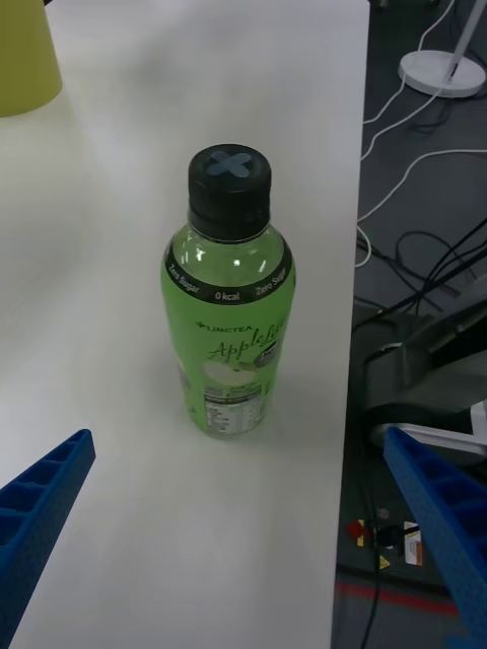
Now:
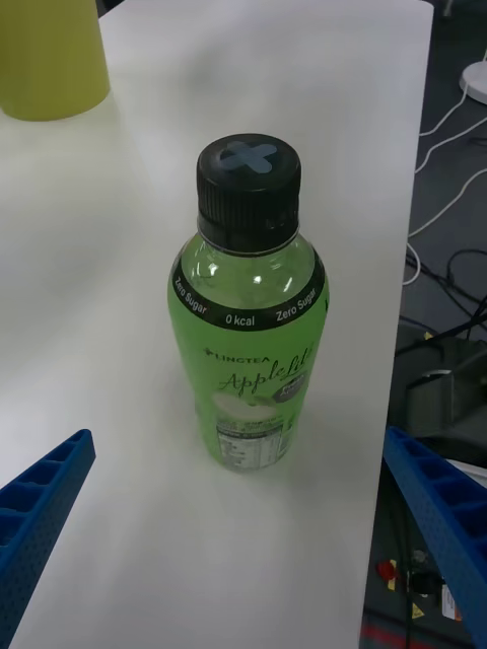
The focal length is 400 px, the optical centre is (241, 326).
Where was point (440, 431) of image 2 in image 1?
[396, 398]
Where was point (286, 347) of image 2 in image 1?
[264, 317]
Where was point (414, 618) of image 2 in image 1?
[381, 568]
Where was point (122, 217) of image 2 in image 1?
[89, 213]
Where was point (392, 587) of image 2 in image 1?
[361, 544]
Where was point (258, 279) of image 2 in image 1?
[237, 262]
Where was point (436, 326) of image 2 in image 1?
[387, 303]
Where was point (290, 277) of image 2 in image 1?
[264, 260]
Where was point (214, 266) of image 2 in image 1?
[202, 252]
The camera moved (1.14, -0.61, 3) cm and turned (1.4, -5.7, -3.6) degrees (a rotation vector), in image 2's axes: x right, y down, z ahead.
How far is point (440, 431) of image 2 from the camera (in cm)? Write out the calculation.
Match in image 1: (396, 398)
Lens distortion: small
Corrected for the turn = (396, 398) rotated by (-1.4, 5.7, 3.6) degrees = (439, 423)
Shift in y = 423 − 431 = -8 px, too small to triangulate
Depth by eye ≈ 63.0 cm
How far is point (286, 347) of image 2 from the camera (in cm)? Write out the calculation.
Match in image 1: (264, 317)
Lens distortion: small
Corrected for the turn = (264, 317) rotated by (-1.4, 5.7, 3.6) degrees = (304, 329)
Shift in x = 304 − 286 = 18 px
Pixels from centre = 304 − 241 = 63 px
Depth = (focal length × move right − pixels from centre × move ahead) / shift = (400 × 1.14 − 63 × 3) / 18 = (456 − 189) / 18 = 267 / 18 = 14.8 cm
